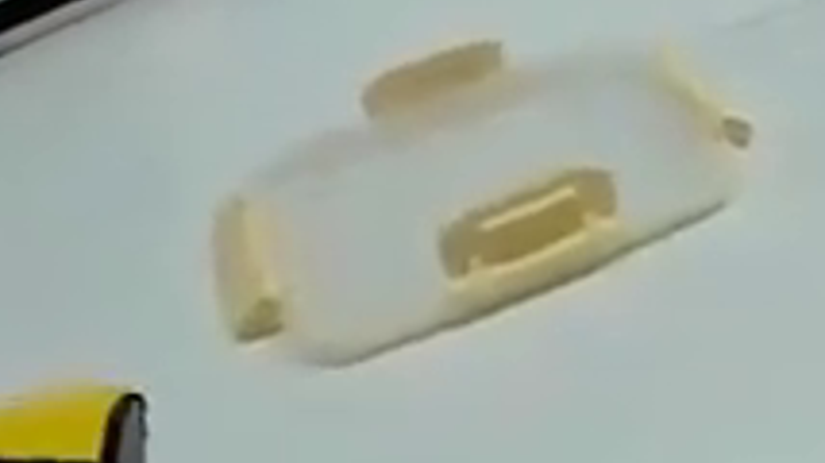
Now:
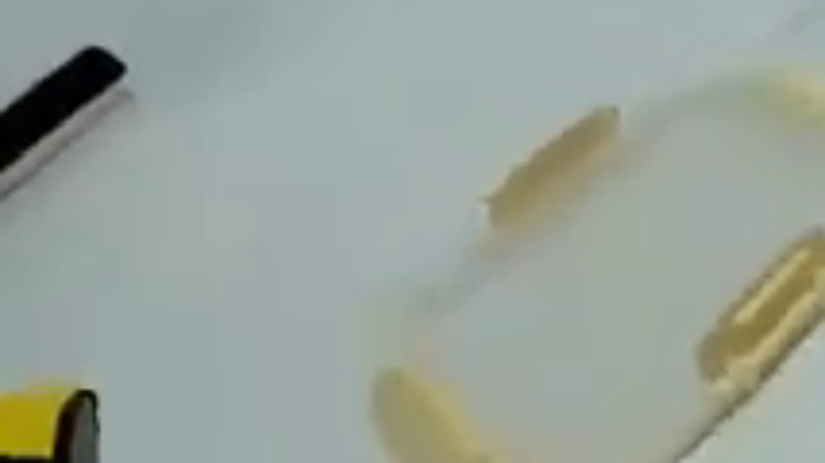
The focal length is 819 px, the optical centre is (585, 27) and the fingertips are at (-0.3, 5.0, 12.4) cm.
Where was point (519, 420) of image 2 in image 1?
[310, 268]
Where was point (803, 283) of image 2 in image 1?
[569, 218]
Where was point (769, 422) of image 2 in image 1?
[501, 331]
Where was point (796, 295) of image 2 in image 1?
[562, 227]
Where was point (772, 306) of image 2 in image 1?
[529, 227]
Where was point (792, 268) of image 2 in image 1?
[557, 198]
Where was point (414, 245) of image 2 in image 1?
[314, 120]
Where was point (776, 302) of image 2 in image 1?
[534, 225]
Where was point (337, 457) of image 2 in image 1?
[172, 259]
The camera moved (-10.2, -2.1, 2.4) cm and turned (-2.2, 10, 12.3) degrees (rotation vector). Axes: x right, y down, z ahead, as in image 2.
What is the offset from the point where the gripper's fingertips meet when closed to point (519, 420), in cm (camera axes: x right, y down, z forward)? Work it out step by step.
Same point in image 1: (310, 268)
Lens distortion: large, but it mostly cancels out here
Without the rotation = (310, 268) rotated by (2.2, -10, -12.3) degrees = (205, 322)
Disparity in x = 205 - 519 = -314 px
Pixels from centre = 205 - 585 = -380 px
Depth = (focal length * move right - pixels from centre * move ahead) / disparity = (819 * (-10.2) - (-380) * 2.4) / (-314) = (-8353.8 - (-912)) / (-314) = -7441.8 / (-314) = 23.7 cm
Right of the camera ~ -2.1 cm
Down from the camera ~ 12.4 cm
Offset = (right, down, depth) - fingertips = (-2.1, 12.4, 23.7) - (-0.3, 5.0, 12.4) = (-1.8, 7.4, 11.3) cm
Between the fingers? no
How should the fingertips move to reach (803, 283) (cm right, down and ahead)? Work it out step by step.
Same point in image 1: (569, 218)
Lens distortion: large, but it mostly cancels out here
Without the rotation = (569, 218) rotated by (2.2, -10, -12.3) degrees = (464, 202)
Disparity in x = 464 - 803 = -339 px
Pixels from centre = 464 - 585 = -121 px
Depth = (focal length * move right - pixels from centre * move ahead) / disparity = (819 * (-10.2) - (-121) * 2.4) / (-339) = (-8353.8 - (-290.4)) / (-339) = -8063.4 / (-339) = 23.8 cm
Right of the camera ~ 6.8 cm
Down from the camera ~ 7.9 cm
Offset = (right, down, depth) - fingertips = (6.8, 7.9, 23.8) - (-0.3, 5.0, 12.4) = (7.1, 2.9, 11.4) cm
Between the fingers? no
